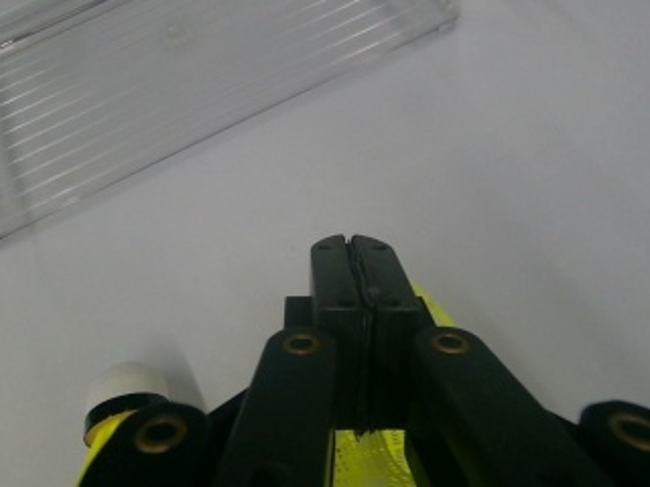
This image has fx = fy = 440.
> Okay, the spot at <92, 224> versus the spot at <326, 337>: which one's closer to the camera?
Comparing how far the spot at <92, 224> and the spot at <326, 337> are from the camera, the nearer is the spot at <326, 337>.
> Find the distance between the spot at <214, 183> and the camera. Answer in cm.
In camera coordinates, the spot at <214, 183> has a depth of 19.2 centimeters.
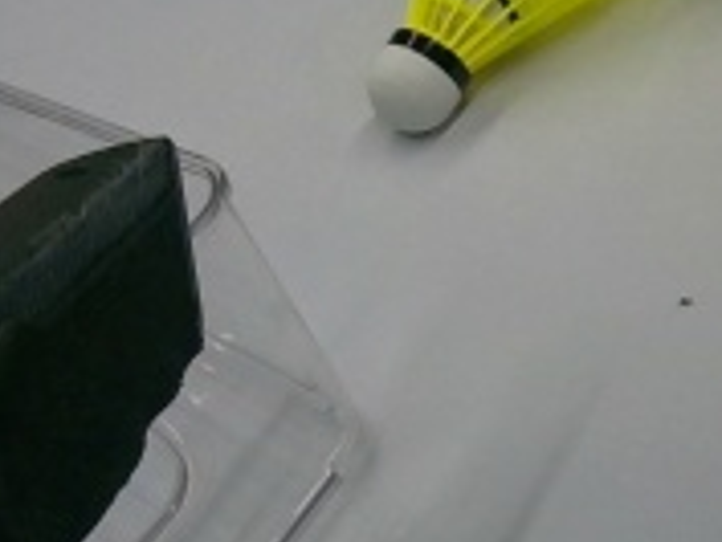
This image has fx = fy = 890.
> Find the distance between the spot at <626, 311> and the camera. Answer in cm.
In camera coordinates, the spot at <626, 311> has a depth of 19.5 centimeters.
